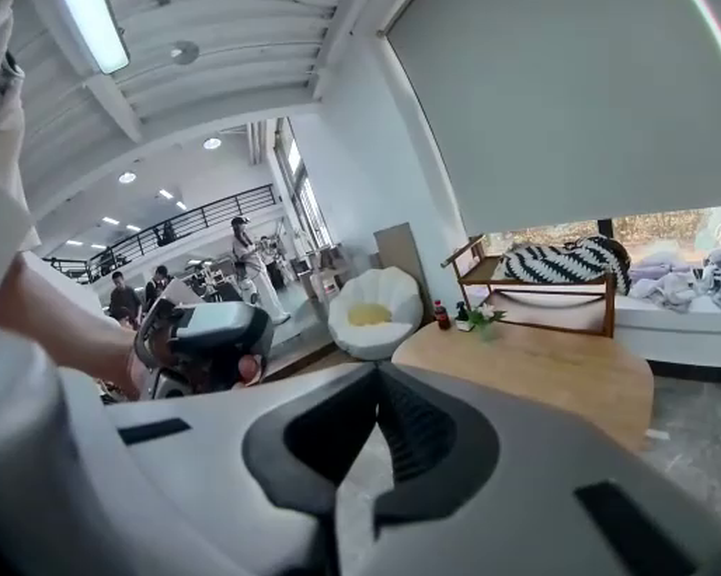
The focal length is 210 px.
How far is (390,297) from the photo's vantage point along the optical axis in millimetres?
1967

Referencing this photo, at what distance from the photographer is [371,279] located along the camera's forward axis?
7.059 ft

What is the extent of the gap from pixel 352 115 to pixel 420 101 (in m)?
0.71

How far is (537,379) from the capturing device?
528mm

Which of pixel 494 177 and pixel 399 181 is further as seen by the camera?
pixel 399 181

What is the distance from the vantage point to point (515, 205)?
1001 mm

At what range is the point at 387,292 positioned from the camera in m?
2.00

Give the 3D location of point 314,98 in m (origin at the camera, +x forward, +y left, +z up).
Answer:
(1.892, 0.585, 2.162)

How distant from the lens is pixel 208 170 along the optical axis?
5.80 metres

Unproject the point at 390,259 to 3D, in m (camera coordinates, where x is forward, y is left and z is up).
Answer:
(2.157, -0.310, 0.288)

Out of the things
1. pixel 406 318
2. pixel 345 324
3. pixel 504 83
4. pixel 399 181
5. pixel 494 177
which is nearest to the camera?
pixel 504 83

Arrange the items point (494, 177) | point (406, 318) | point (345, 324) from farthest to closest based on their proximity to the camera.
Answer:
point (345, 324) > point (406, 318) > point (494, 177)

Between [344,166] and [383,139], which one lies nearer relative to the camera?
[383,139]

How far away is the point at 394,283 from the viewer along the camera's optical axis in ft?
6.40

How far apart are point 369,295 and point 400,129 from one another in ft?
4.90

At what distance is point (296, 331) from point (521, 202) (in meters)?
2.45

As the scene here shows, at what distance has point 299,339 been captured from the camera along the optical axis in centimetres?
230.4

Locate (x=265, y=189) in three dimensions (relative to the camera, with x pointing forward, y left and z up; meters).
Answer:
(6.654, 3.359, 3.330)

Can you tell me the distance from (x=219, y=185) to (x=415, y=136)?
24.595 ft

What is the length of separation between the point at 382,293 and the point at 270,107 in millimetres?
2363

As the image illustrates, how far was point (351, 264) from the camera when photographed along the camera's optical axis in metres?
2.60

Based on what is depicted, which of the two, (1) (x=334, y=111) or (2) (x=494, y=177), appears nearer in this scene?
(2) (x=494, y=177)

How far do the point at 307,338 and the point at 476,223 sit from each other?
1941mm
